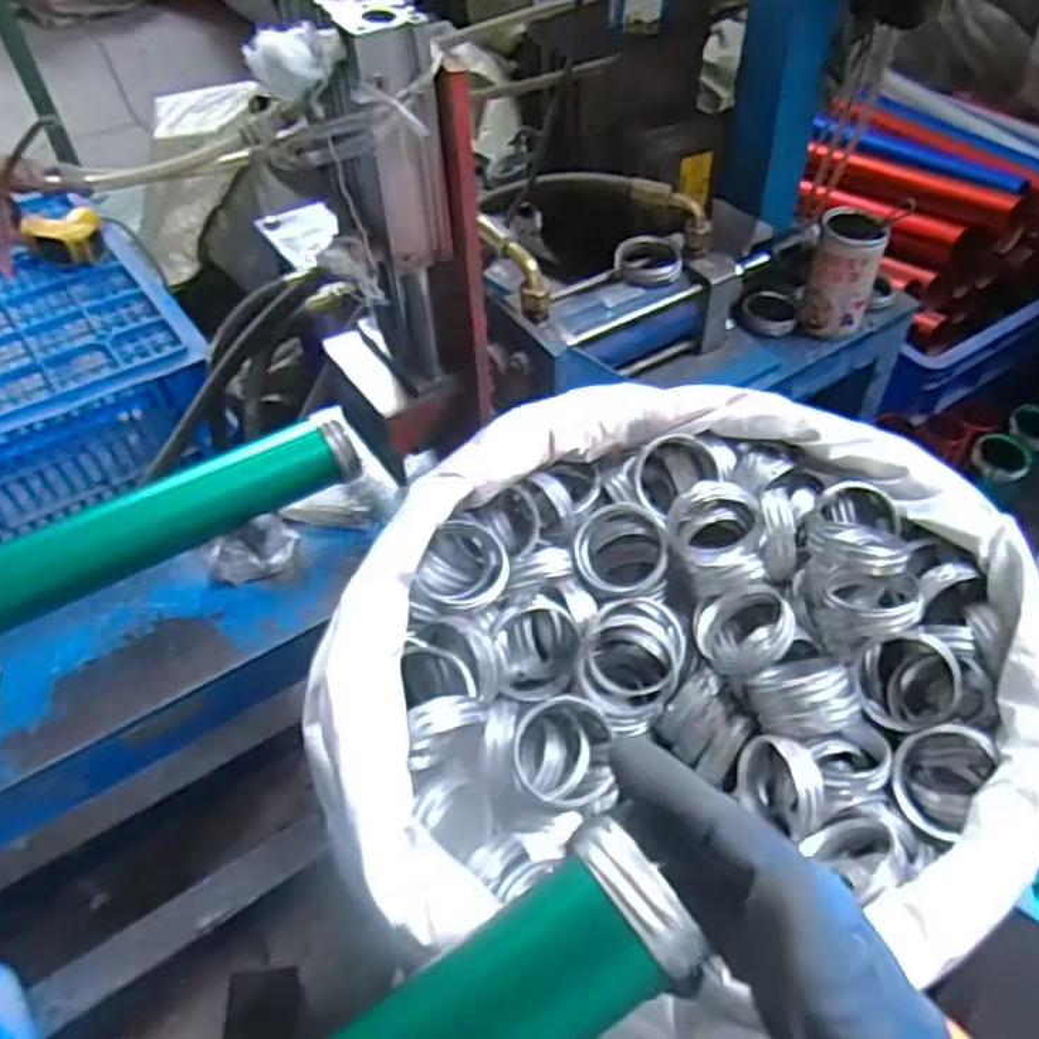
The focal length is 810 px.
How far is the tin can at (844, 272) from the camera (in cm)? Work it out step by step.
Edges: (859, 209), (827, 339)
Actual size ≈ 13.1 cm
Apparent size = √((859 − 827)² + (339 − 209)²) = 134 px
Depth = focal length × actual size / apparent size = 810 × 13.1 / 134 = 79.2 cm
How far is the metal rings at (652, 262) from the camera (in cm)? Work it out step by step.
Edges: (614, 262), (683, 262)
Actual size ≈ 6.1 cm
Apparent size = 683 − 614 = 69 px
Depth = focal length × actual size / apparent size = 810 × 6.1 / 69 = 71.6 cm
